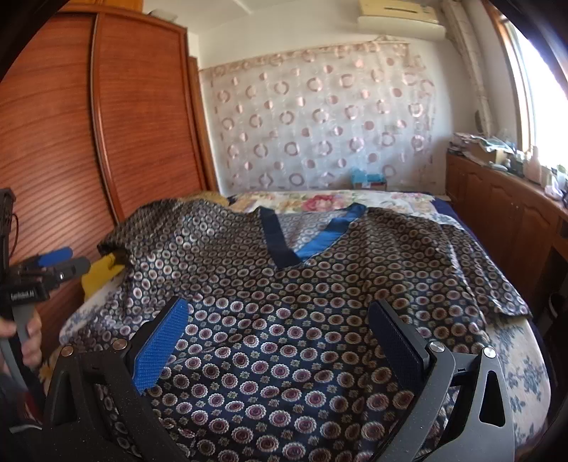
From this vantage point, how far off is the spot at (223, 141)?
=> 2094mm.
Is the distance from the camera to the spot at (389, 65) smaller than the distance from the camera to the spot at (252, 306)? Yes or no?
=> No.
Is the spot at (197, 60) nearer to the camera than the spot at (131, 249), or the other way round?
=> The spot at (131, 249).
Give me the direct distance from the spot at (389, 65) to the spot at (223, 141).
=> 1824mm.
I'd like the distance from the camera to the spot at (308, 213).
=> 451mm.
